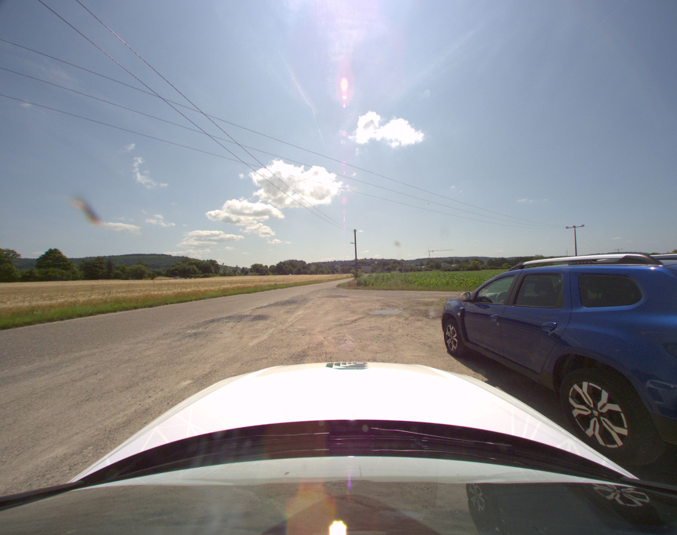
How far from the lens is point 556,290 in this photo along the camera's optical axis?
2.67 meters

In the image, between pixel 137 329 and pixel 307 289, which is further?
pixel 307 289

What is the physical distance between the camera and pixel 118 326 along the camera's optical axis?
7377 mm

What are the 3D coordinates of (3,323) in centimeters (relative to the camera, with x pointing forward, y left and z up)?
(720, 965, -162)

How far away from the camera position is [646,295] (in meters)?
1.92

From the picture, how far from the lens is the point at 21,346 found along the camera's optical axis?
5.40 meters

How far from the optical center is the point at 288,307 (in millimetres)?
11305

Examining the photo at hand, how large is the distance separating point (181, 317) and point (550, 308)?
10224 mm

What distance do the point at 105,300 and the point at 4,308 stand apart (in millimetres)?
2958

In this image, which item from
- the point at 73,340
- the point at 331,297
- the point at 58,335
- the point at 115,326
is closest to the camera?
the point at 73,340

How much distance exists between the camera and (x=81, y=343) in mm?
5705

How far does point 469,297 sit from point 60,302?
1425 centimetres

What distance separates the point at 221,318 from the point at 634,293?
9.59 m

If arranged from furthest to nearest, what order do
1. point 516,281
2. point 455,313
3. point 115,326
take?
point 115,326 > point 455,313 > point 516,281

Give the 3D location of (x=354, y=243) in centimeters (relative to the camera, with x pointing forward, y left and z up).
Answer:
(4122, -176, 361)

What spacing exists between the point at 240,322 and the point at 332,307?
4.18 meters

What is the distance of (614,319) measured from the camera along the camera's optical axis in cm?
202

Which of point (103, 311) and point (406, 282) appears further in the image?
point (406, 282)

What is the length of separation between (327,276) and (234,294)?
41.5 meters

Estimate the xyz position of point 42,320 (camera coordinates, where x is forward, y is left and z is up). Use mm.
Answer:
(7989, 9476, -1685)

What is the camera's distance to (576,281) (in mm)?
2478

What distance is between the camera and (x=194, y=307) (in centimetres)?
1163

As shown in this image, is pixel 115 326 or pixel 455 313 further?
pixel 115 326
